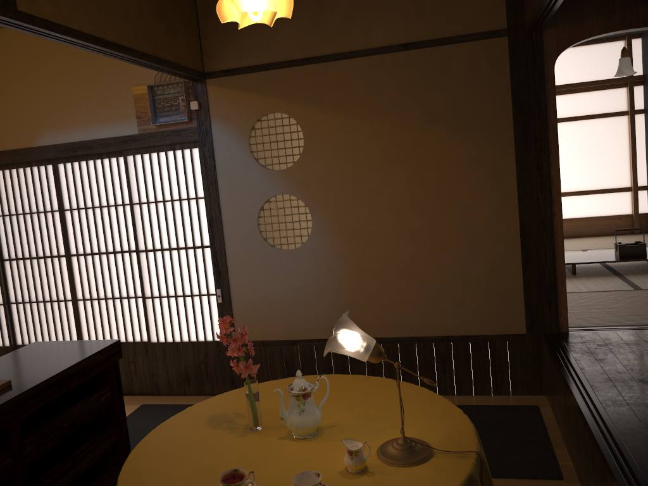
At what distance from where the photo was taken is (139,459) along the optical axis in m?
2.09

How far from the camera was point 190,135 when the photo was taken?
4234 mm

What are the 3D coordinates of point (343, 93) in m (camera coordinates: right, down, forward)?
(0.14, -0.94, 3.95)

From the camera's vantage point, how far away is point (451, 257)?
3.92m

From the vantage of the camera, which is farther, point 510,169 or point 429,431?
point 510,169

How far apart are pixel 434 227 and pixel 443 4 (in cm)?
150

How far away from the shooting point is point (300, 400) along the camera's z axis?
6.91 feet

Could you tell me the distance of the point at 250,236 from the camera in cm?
423

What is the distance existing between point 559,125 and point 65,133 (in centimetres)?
991

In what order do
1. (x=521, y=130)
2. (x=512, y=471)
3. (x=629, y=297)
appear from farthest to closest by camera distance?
(x=629, y=297) > (x=521, y=130) > (x=512, y=471)

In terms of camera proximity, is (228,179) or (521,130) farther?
(228,179)

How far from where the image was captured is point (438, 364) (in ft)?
13.2

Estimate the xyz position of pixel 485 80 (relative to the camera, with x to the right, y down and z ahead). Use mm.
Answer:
(1070, -971, 3728)

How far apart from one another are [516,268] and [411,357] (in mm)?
978

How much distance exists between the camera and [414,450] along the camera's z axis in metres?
1.91

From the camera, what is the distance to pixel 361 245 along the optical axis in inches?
159

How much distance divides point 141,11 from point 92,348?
78.7 inches

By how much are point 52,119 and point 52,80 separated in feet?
1.01

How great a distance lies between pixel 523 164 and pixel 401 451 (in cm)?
242

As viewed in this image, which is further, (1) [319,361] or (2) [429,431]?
(1) [319,361]

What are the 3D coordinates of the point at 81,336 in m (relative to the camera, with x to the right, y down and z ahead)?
(-2.05, 0.92, 4.73)

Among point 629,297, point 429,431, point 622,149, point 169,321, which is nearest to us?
point 429,431

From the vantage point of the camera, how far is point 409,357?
4.06 m
